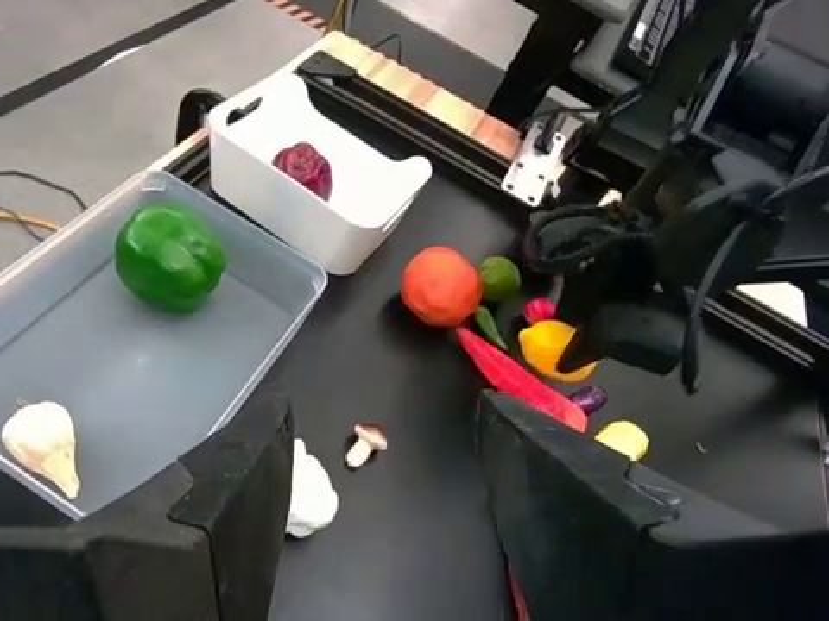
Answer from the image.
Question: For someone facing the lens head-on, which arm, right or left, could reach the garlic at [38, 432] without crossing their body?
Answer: right

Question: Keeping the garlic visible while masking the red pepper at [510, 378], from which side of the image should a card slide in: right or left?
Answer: right

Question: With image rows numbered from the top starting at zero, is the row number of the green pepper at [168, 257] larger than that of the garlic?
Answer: no

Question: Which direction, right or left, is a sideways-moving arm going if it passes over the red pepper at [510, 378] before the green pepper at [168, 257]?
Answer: left

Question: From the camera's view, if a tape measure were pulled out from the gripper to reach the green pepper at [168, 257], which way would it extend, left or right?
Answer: left

